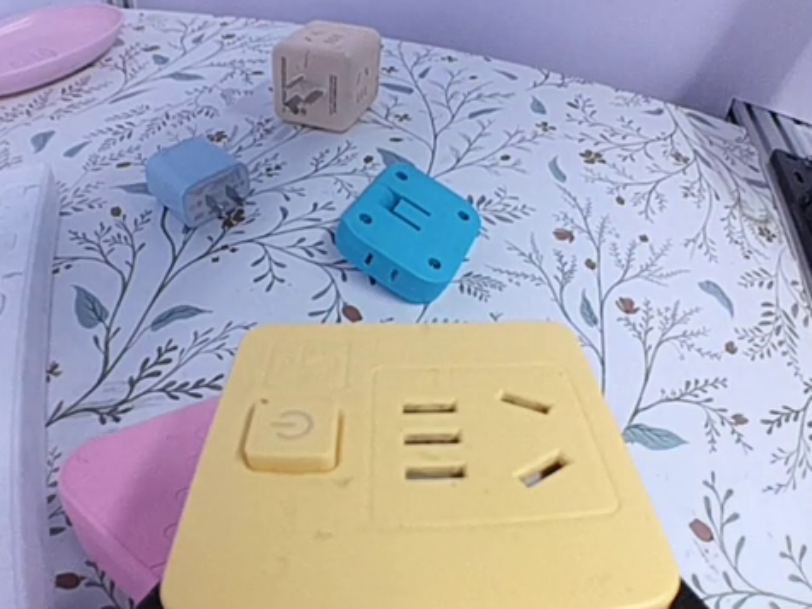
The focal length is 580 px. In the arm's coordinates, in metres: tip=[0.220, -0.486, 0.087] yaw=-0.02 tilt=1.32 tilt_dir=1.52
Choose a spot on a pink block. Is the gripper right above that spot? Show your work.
Pink block: pixel (125, 483)
Spot straight below the gripper: (419, 555)
Gap right in the picture: about -0.071 m
Gap up in the picture: about 0.022 m
Picture right, in the arm's axes = (cos(yaw), sin(yaw)) = (cos(-0.02), sin(-0.02)) = (1.000, -0.020)
Picture up, in the arm's axes = (-sin(yaw), cos(yaw)) = (0.020, 1.000)
Move = gap right * picture right + gap up * picture up = -0.071 * (1.000, -0.020) + 0.022 * (0.020, 1.000) = (-0.071, 0.023) m
Goal = tip + move = (0.220, -0.486) + (-0.071, 0.023) = (0.149, -0.463) m
Distance to move = sqrt((-0.071)^2 + 0.023^2) = 0.075 m
Lined up (within 0.02 m)? 0.075 >= 0.02, so no
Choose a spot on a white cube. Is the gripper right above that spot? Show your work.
White cube: pixel (326, 65)
Spot straight below the gripper: (419, 555)
Gap right in the picture: about -0.054 m
Gap up in the picture: about 0.298 m
Picture right, in the arm's axes = (cos(yaw), sin(yaw)) = (cos(-0.02), sin(-0.02)) = (1.000, -0.020)
Picture up, in the arm's axes = (-sin(yaw), cos(yaw)) = (0.020, 1.000)
Move = gap right * picture right + gap up * picture up = -0.054 * (1.000, -0.020) + 0.298 * (0.020, 1.000) = (-0.048, 0.299) m
Goal = tip + move = (0.220, -0.486) + (-0.048, 0.299) = (0.172, -0.187) m
Distance to move = sqrt((-0.048)^2 + 0.299^2) = 0.303 m
Lined up (within 0.02 m)? 0.303 >= 0.02, so no
